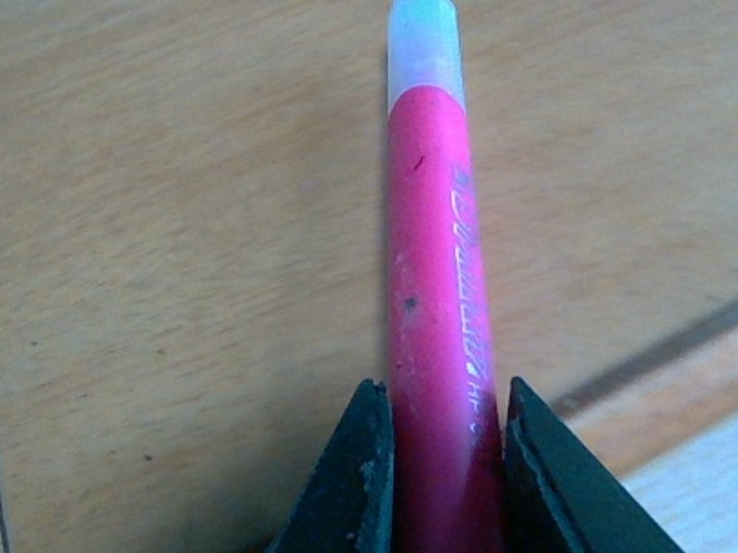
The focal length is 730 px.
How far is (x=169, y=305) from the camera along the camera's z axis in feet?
0.47

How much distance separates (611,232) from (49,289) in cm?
11.3

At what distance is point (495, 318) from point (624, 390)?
0.03 metres

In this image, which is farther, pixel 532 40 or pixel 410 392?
pixel 532 40

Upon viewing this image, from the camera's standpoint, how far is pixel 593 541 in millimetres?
68

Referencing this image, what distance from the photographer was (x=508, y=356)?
0.13 metres

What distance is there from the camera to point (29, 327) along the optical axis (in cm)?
14.3

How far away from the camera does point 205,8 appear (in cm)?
20.1

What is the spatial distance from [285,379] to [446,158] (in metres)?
0.05

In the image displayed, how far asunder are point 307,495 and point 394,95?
8.6cm

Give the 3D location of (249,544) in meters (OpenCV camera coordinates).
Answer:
(-0.019, 0.042, 0.113)

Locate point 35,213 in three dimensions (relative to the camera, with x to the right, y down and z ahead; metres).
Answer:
(-0.075, -0.014, 0.162)

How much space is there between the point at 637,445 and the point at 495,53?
98 mm

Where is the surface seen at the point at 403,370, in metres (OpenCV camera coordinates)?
(0.005, 0.013, 0.101)

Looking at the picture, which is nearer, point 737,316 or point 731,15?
point 737,316

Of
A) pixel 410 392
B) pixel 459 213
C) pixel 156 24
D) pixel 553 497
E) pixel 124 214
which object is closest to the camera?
pixel 553 497

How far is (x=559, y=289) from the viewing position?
0.13 meters

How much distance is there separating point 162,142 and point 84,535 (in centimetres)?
9.1

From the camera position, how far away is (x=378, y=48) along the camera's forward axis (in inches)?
7.03

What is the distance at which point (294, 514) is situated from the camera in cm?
7.3

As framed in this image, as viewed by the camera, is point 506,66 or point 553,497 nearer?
point 553,497

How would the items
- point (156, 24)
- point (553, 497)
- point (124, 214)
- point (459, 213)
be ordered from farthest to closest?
point (156, 24), point (124, 214), point (459, 213), point (553, 497)

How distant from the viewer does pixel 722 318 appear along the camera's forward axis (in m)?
0.13
